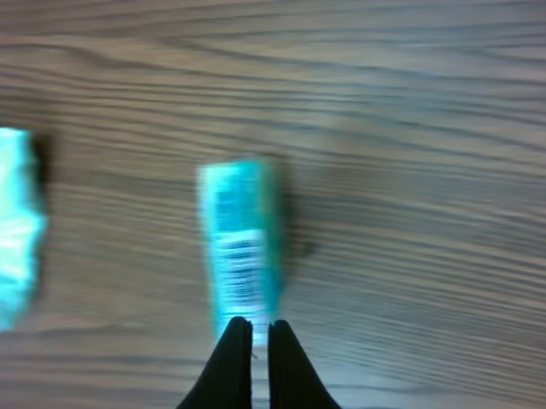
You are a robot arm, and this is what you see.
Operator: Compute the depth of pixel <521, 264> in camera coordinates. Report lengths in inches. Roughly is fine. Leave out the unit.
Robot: 7
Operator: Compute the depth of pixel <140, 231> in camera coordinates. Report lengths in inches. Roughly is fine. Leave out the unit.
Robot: 8
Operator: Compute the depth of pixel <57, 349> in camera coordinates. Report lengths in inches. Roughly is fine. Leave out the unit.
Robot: 9
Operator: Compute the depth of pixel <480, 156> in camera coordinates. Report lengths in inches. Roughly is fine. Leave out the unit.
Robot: 7
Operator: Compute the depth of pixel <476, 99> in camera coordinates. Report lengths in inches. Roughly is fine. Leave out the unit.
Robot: 6
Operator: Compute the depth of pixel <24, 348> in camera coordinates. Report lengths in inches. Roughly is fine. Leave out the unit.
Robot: 9
